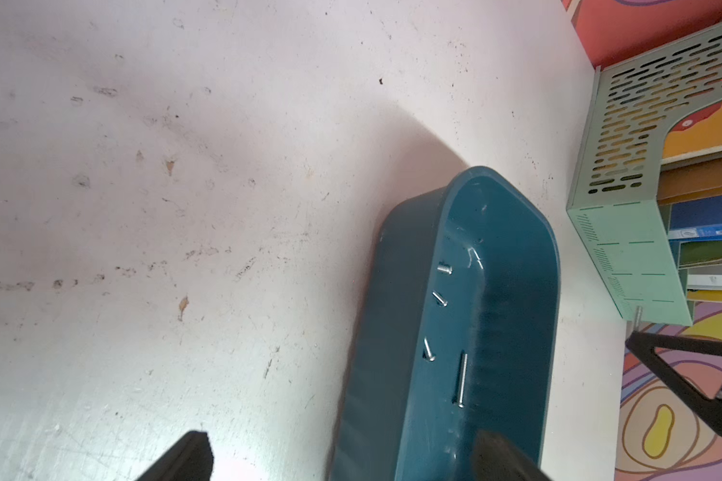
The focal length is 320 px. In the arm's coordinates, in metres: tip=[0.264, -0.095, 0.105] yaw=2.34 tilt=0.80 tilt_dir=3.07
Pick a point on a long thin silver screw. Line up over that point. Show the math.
Long thin silver screw: pixel (462, 372)
Where the gripper would land: (231, 374)
Error right in the picture ≈ 0.206 m
Error up in the picture ≈ -0.033 m
Picture right, in the arm's axes = (cos(yaw), sin(yaw)) = (cos(2.34), sin(2.34)) = (-0.696, 0.718)
Picture up, in the arm's axes = (-sin(yaw), cos(yaw)) = (-0.718, -0.696)
Move = error right × picture right + error up × picture up = 0.206 × (-0.696, 0.718) + (-0.033) × (-0.718, -0.696) = (-0.120, 0.171) m
Goal = tip + move = (0.264, -0.095) + (-0.120, 0.171) = (0.144, 0.076) m
Distance to move = √((-0.120)² + 0.171²) = 0.209 m
Lined up already (within 0.02 m)? 0.209 ≥ 0.02, so no
